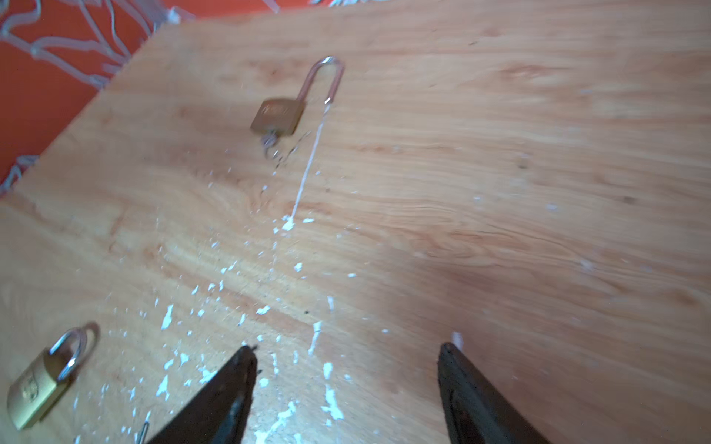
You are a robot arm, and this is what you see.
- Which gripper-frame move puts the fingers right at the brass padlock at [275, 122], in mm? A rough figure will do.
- Left 82 mm, up 45 mm and forward 252 mm.
